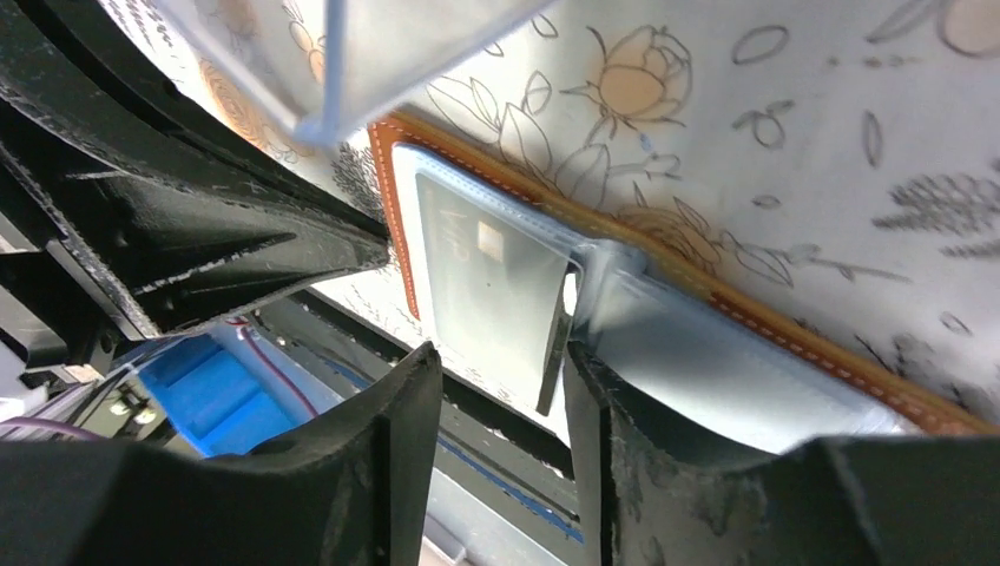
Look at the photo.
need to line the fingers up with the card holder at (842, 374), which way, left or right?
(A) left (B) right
B
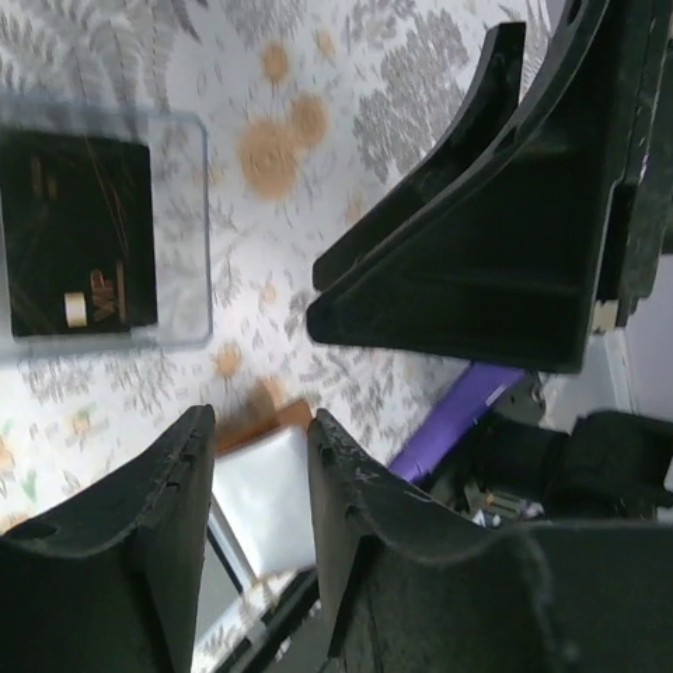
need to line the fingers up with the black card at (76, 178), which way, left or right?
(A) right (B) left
B
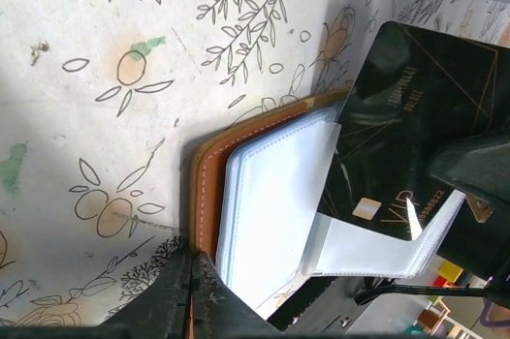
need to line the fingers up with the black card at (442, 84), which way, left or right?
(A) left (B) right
B
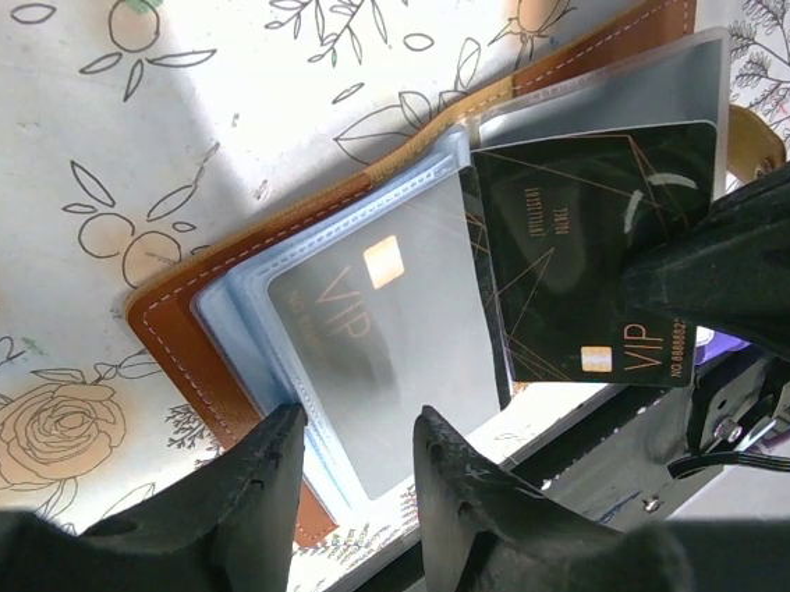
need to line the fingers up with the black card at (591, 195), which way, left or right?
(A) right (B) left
A
